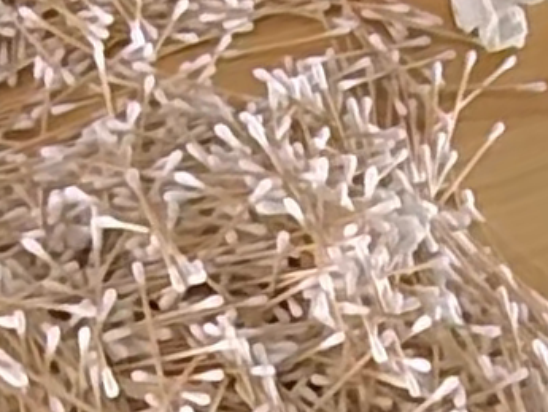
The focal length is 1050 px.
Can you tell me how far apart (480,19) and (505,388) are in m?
0.220

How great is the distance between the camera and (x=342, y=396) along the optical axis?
459mm

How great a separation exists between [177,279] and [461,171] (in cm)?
18.4

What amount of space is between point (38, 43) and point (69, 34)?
1.7 cm

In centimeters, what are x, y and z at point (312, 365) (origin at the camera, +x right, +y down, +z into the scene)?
(1.7, 7.1, 46.4)

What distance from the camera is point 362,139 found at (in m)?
0.535

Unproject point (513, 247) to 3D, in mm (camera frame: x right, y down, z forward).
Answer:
(120, 21, 528)

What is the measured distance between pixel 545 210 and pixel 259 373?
0.186 m

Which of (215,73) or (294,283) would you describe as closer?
(294,283)

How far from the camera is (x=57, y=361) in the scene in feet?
1.454

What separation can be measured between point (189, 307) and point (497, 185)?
186 mm

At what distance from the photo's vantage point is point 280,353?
0.452 meters

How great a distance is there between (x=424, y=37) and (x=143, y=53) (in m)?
0.155

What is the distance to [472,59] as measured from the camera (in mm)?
580

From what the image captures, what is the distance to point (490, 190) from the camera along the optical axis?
54.4cm

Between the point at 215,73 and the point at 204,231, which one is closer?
the point at 204,231

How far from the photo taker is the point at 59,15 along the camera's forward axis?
586 millimetres

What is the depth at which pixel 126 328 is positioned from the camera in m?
0.456

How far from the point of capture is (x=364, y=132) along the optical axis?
538 mm

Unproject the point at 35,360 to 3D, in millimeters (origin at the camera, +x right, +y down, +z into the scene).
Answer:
(-101, 65, 441)
